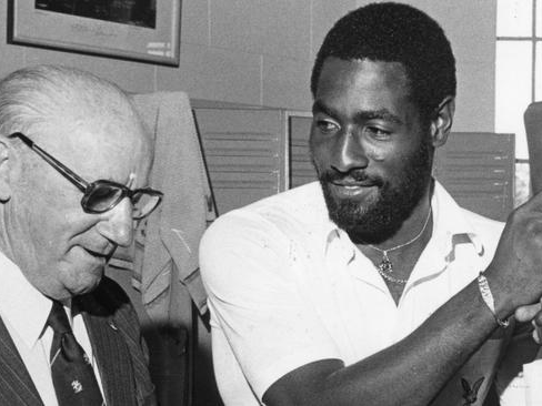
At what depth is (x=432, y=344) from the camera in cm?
140

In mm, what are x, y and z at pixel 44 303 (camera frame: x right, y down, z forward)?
(-322, 143, 1332)

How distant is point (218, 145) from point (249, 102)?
0.79m

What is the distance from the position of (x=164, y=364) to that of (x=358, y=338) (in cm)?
137

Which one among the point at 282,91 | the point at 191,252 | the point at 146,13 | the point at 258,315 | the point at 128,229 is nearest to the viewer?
the point at 128,229

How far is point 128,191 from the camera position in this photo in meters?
1.26

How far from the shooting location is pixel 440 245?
183 cm

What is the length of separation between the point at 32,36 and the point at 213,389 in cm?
132

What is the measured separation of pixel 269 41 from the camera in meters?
4.11

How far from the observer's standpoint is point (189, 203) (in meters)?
2.76

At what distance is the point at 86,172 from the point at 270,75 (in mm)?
2931

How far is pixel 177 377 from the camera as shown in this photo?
9.83 ft

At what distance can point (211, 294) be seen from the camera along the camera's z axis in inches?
66.6

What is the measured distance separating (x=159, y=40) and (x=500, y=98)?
2053mm

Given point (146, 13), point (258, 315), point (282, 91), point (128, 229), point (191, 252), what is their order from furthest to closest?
point (282, 91)
point (146, 13)
point (191, 252)
point (258, 315)
point (128, 229)

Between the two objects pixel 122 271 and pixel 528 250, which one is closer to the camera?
pixel 528 250

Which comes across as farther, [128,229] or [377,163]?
[377,163]

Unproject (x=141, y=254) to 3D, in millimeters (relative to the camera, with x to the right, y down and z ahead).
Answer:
(-382, 153, 2767)

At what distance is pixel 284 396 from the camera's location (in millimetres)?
1502

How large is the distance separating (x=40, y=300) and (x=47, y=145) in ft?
0.79

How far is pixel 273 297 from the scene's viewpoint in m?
1.61

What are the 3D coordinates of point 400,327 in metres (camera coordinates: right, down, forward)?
(0.24, 0.23, 1.72)

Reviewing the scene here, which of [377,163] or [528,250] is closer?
[528,250]
